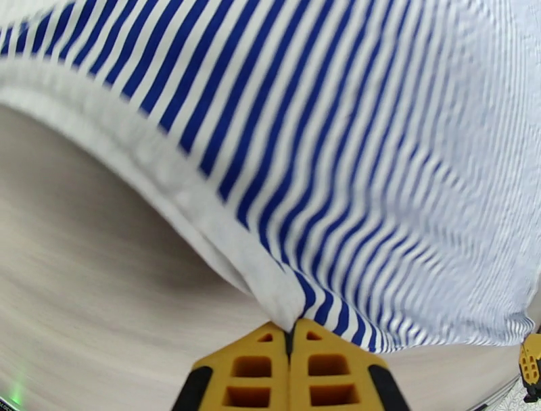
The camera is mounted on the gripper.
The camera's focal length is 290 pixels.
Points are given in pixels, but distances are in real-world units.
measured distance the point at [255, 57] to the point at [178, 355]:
13.1cm
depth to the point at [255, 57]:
9.8cm
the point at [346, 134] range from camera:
11.4cm
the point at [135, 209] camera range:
9.6cm
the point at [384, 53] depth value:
11.3cm
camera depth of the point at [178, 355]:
11.0cm
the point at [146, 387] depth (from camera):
10.8cm
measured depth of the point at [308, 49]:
10.3cm
